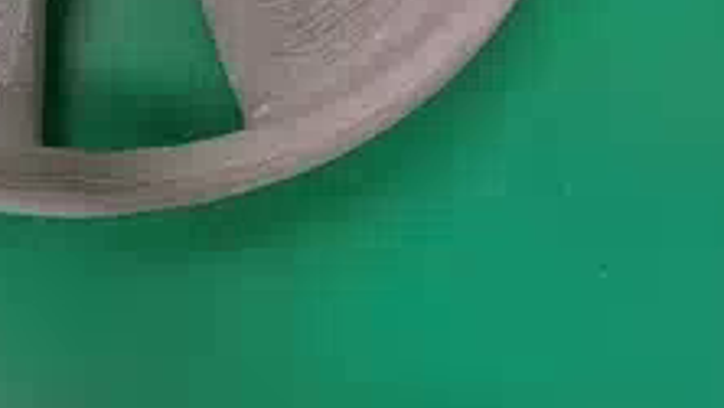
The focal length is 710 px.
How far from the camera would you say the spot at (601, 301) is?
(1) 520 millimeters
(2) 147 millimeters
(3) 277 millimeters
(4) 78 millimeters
(3)

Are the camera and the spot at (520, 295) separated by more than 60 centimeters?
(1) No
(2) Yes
(1)

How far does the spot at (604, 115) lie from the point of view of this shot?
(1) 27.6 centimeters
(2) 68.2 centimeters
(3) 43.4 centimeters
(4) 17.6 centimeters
(1)

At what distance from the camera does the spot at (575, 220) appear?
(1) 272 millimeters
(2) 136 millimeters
(1)

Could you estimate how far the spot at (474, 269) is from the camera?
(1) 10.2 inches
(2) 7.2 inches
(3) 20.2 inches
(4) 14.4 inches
(1)

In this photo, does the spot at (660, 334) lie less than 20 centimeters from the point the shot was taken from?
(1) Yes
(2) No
(2)

